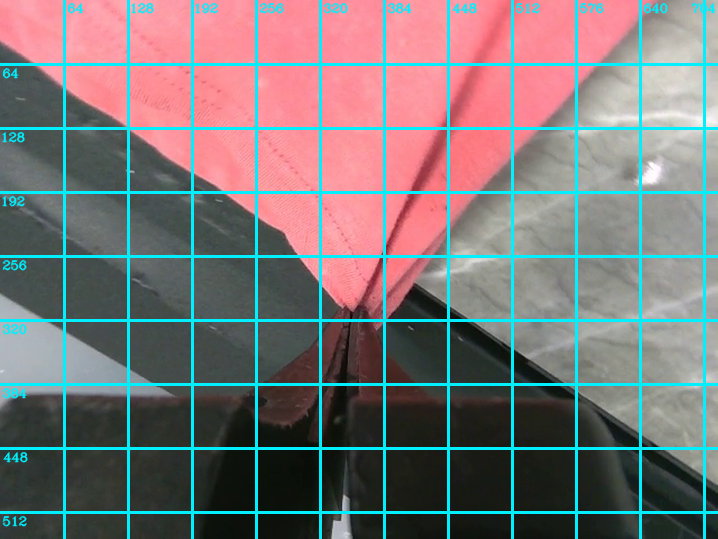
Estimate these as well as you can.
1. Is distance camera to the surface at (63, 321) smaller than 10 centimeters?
Nope.
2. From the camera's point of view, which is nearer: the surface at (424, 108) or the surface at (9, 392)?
Closer: the surface at (424, 108)
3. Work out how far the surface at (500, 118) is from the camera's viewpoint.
About 12.3 centimeters.
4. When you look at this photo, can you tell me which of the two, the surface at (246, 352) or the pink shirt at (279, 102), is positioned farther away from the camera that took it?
The surface at (246, 352), it's more distant.
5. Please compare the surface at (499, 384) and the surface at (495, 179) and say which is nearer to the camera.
That would be the surface at (495, 179).
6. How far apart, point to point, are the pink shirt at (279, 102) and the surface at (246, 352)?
It's about 10.5 centimeters.
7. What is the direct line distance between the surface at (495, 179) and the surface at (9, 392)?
The distance is about 27.9 centimeters.
